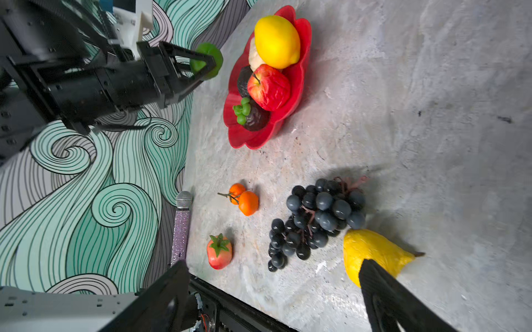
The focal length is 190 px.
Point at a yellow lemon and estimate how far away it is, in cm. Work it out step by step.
Pixel: (278, 43)
Edge pixels: (255, 45), (299, 38)
Size in the image = √((299 - 255)² + (45 - 38)²) = 45 px
True size ≈ 7.2 cm
Distance = focal length · true size / size in the image = 190 · 7.2 / 45 = 30.4 cm
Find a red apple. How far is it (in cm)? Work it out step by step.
Pixel: (268, 84)
Edge pixels: (252, 74), (285, 102)
Size in the image = √((285 - 252)² + (102 - 74)²) = 43 px
True size ≈ 7.2 cm
Distance = focal length · true size / size in the image = 190 · 7.2 / 43 = 31.8 cm
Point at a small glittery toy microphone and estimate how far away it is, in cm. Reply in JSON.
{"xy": [183, 201], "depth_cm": 59.5}
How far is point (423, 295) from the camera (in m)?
0.173
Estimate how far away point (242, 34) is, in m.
0.562
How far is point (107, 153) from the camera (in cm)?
64.2
